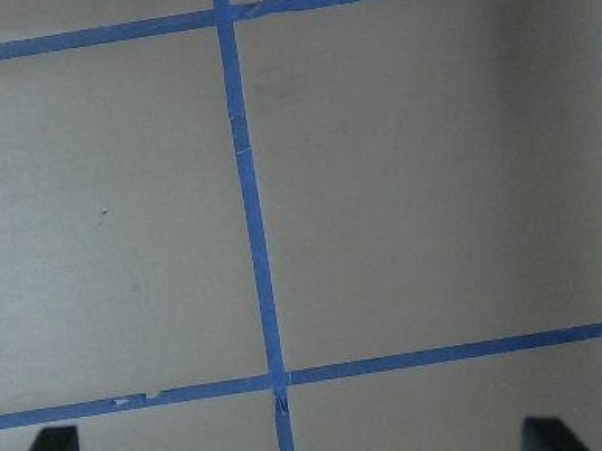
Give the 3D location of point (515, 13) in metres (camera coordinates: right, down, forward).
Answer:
(0.132, -0.131, 0.449)

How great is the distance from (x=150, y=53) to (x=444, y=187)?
204 millimetres

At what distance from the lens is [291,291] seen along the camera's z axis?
0.478 meters

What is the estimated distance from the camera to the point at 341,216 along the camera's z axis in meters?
0.470

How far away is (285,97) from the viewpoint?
448 millimetres

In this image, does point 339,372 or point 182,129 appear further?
point 339,372

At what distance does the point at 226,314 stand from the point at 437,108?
0.190m

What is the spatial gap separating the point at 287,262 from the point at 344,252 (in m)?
0.038

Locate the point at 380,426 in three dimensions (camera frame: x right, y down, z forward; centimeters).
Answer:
(5.3, 13.6, 50.7)

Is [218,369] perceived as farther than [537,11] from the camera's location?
Yes

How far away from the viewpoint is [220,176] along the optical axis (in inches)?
17.94

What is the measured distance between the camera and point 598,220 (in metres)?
0.486

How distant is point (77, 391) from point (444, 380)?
0.246 meters

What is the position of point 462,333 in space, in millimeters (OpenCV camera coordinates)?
(107, 71, 497)

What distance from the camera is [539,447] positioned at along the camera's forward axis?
0.142 m

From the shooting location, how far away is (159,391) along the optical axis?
486 mm

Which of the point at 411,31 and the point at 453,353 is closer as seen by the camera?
the point at 411,31

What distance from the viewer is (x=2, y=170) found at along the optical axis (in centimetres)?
44.1

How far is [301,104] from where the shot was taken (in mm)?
450

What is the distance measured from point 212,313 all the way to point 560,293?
230 millimetres

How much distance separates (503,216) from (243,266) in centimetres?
17.1
